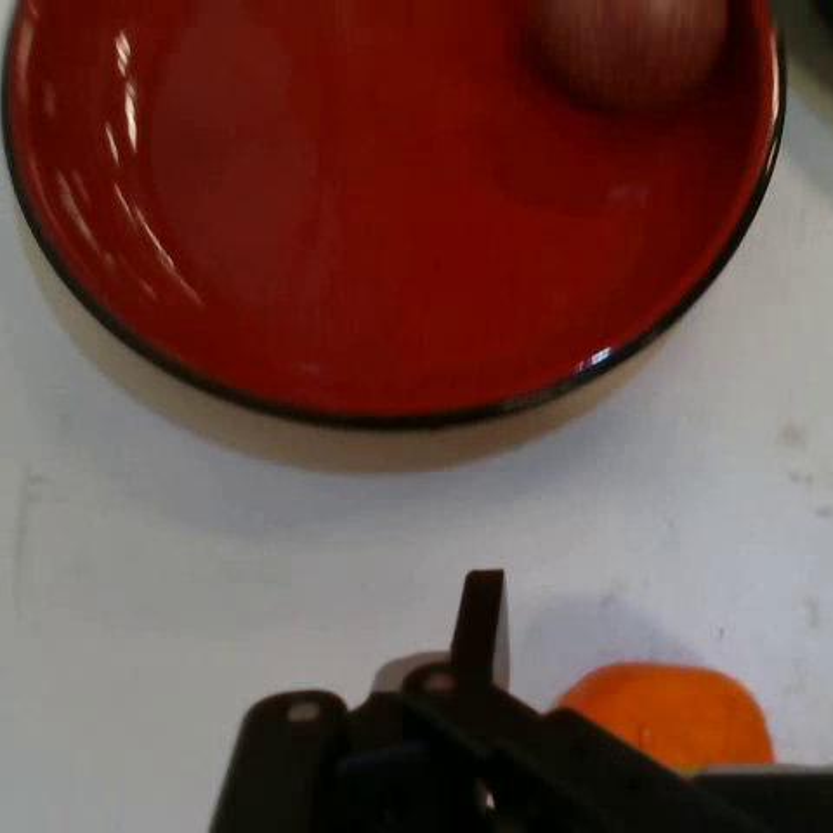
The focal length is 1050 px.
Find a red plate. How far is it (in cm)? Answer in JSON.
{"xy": [339, 209], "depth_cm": 35.2}
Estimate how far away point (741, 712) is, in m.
0.269
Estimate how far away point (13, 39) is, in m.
0.322
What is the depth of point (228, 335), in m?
0.328
